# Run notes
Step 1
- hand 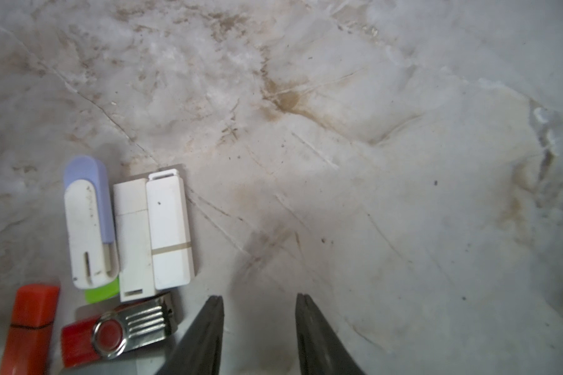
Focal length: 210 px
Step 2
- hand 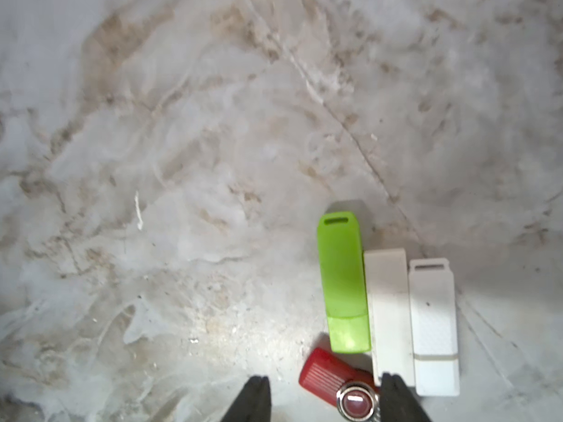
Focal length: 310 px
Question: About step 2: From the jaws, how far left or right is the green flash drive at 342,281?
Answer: 0.6 centimetres right

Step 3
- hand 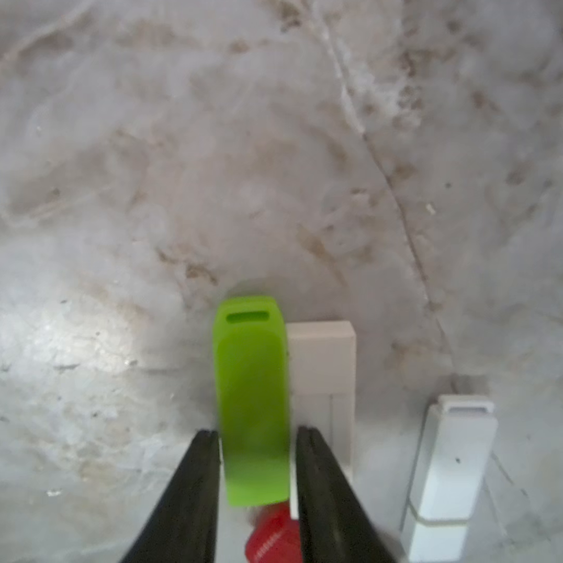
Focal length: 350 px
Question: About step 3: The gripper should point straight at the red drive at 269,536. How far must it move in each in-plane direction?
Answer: 0.2 centimetres right and 3.1 centimetres down

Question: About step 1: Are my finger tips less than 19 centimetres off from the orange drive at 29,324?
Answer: yes

